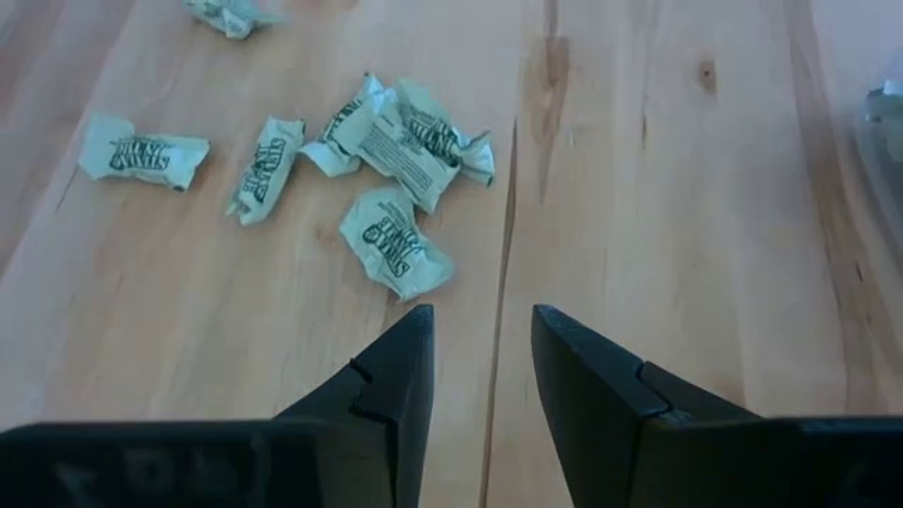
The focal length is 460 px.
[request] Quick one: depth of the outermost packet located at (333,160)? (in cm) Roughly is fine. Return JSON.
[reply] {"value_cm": 20}
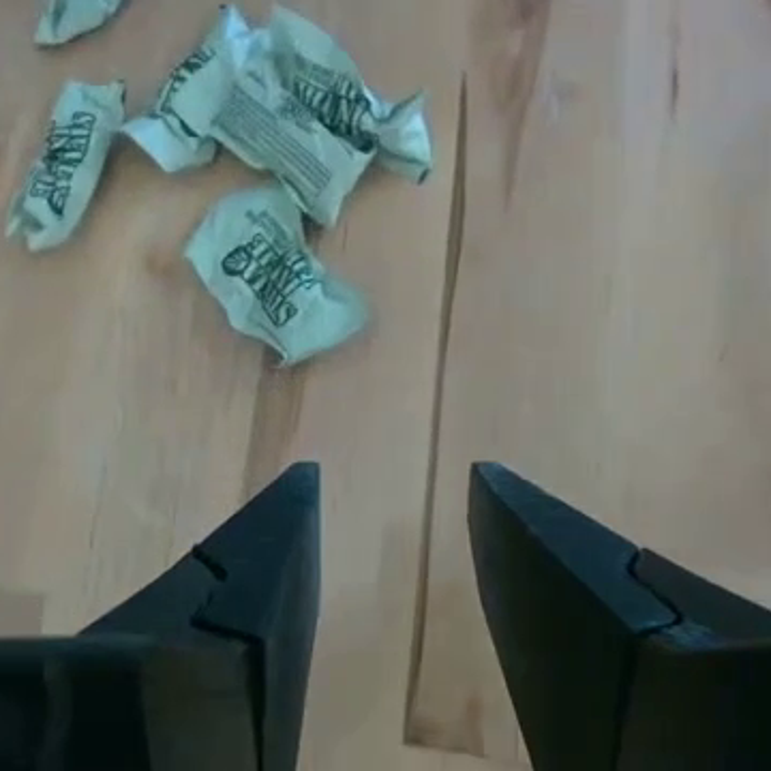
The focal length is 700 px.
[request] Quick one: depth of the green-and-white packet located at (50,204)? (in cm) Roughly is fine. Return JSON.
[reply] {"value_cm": 18}
